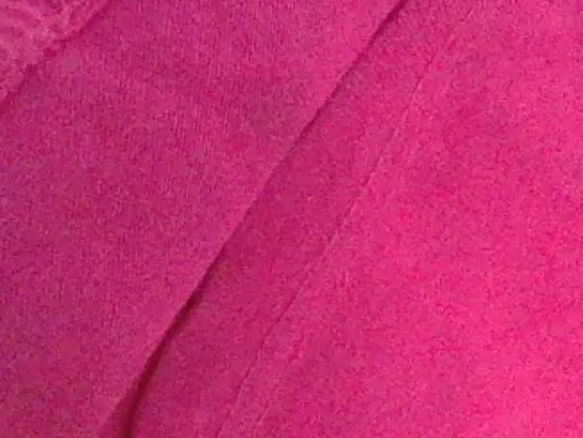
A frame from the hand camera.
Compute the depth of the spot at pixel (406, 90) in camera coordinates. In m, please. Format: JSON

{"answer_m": 0.099}

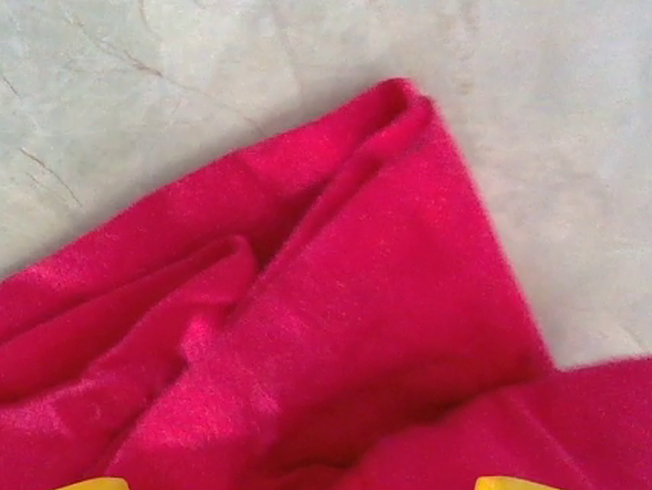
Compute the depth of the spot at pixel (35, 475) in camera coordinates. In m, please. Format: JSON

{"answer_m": 0.126}

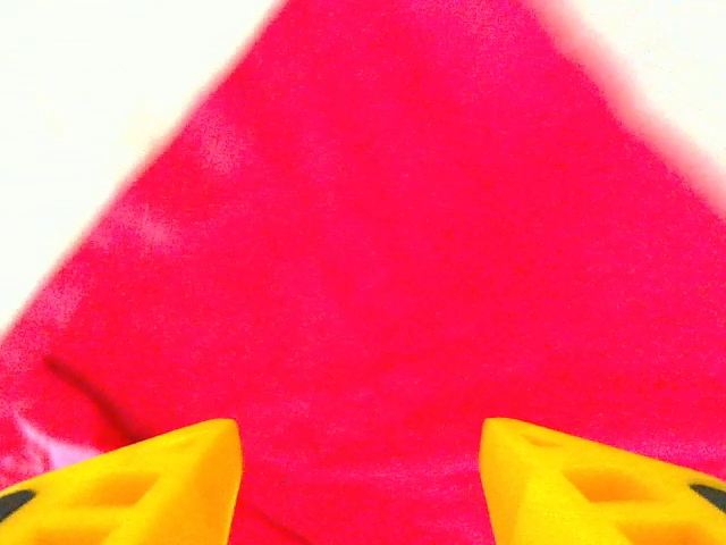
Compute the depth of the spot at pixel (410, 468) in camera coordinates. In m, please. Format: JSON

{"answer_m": 0.195}

